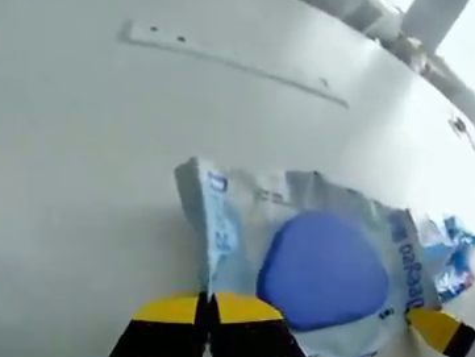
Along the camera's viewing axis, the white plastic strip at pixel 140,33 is 27.0 cm out.
